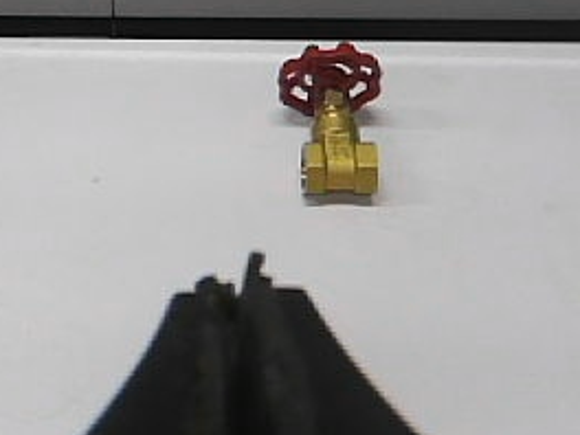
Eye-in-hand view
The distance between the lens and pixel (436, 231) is 19.5 inches.
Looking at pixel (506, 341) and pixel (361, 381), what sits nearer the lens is pixel (361, 381).
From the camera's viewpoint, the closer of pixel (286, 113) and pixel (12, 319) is pixel (12, 319).
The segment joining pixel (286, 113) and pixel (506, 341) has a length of 6.7 inches.
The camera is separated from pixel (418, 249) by 19.2 inches.
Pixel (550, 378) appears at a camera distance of 17.4 inches.
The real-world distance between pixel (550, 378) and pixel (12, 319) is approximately 8.6 inches.
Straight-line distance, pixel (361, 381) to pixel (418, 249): 15.4 inches.
